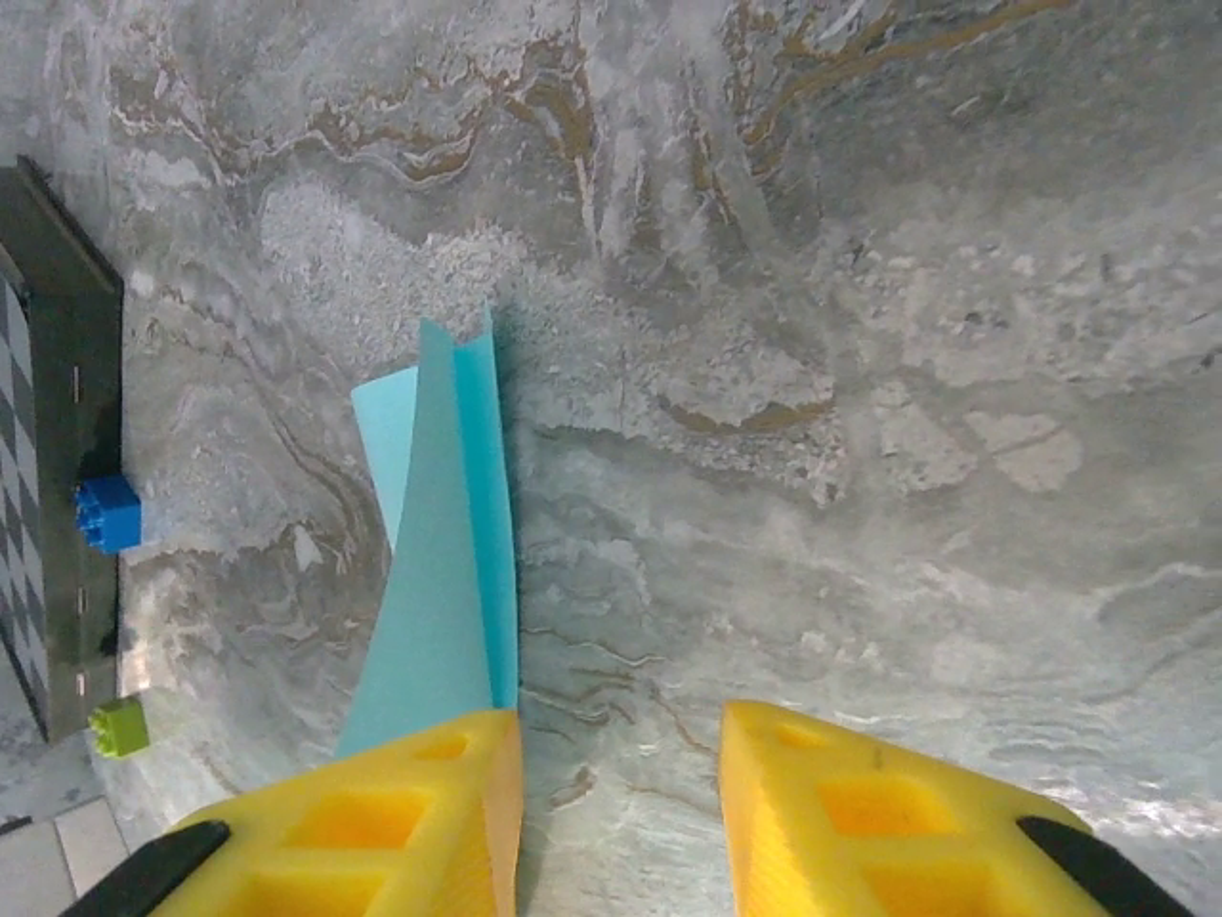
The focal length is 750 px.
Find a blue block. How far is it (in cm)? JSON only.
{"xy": [107, 505], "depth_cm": 41.4}
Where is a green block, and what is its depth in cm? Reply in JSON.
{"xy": [121, 730], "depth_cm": 48.7}
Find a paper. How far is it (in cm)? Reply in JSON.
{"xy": [443, 648], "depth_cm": 18.7}
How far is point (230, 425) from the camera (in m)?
0.319
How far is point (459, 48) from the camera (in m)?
0.185
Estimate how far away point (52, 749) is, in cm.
63.7
